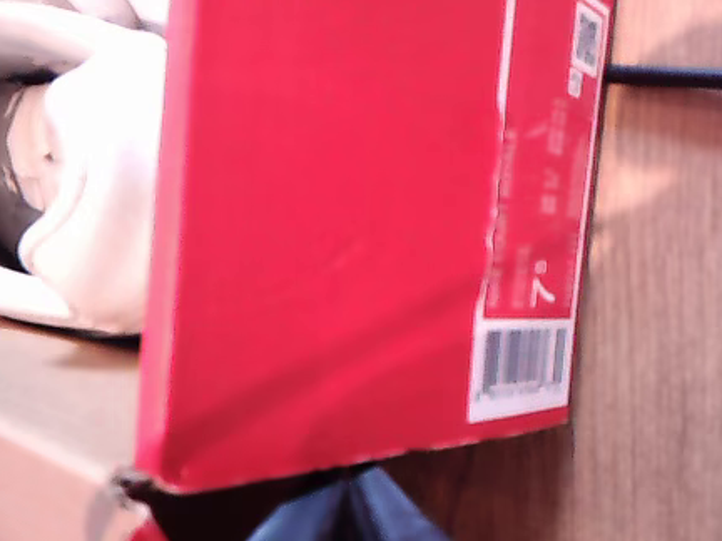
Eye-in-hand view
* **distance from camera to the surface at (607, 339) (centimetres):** 17
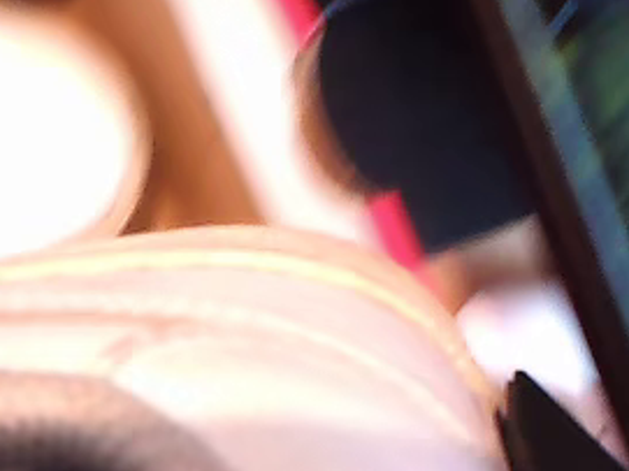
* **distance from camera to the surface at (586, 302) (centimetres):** 26
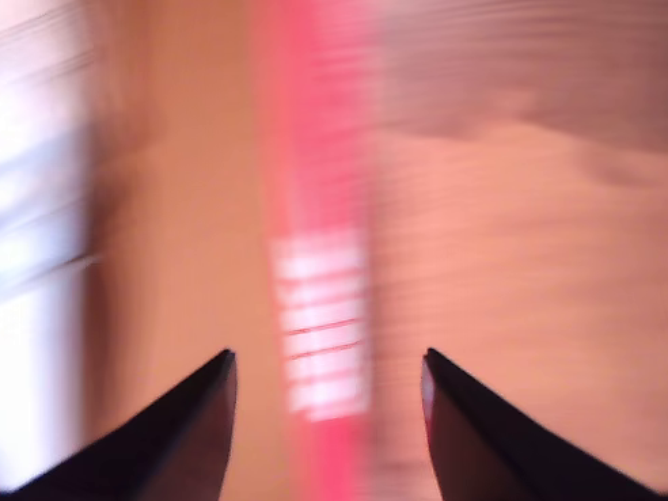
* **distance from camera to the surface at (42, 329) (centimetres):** 30
